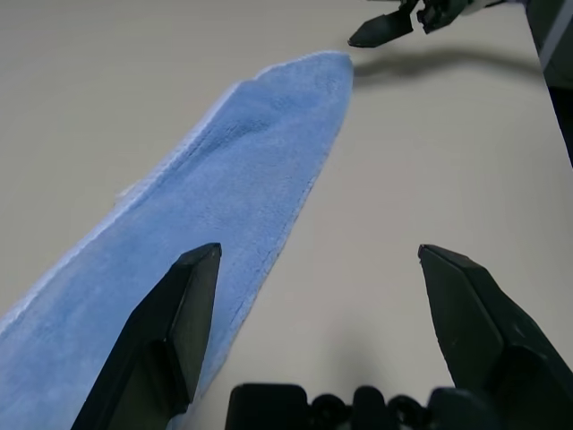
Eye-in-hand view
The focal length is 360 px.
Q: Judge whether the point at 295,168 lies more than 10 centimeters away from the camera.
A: Yes.
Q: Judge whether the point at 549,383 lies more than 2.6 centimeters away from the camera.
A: Yes.
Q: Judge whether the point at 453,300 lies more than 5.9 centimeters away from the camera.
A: Yes.
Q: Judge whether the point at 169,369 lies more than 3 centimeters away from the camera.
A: Yes.
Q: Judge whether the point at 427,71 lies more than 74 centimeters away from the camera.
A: No.
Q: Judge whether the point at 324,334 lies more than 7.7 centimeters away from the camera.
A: Yes.
